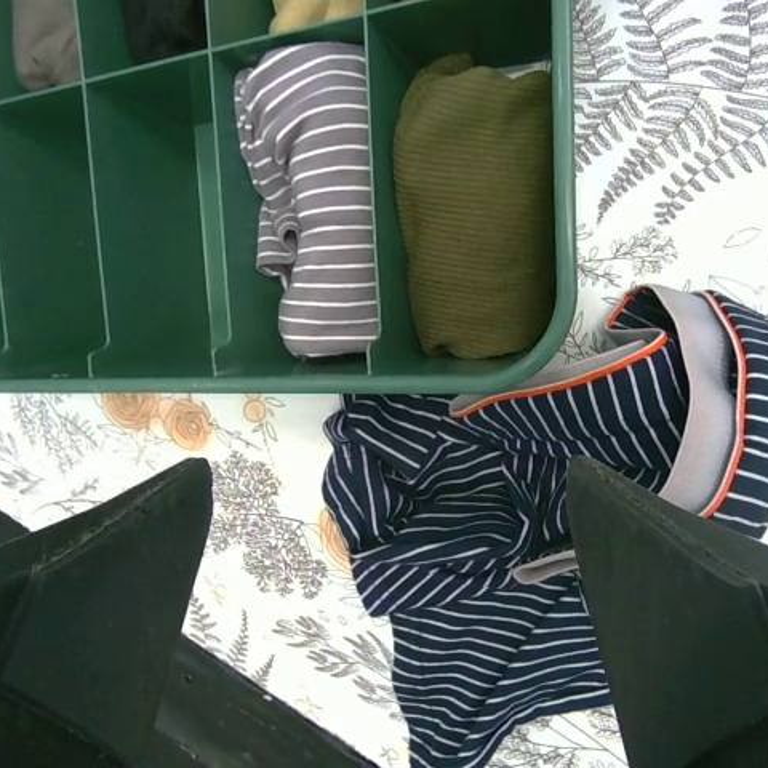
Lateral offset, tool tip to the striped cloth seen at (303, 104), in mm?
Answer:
About 29 mm to the left.
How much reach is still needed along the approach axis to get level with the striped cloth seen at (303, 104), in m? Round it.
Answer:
It's 0.12 m.
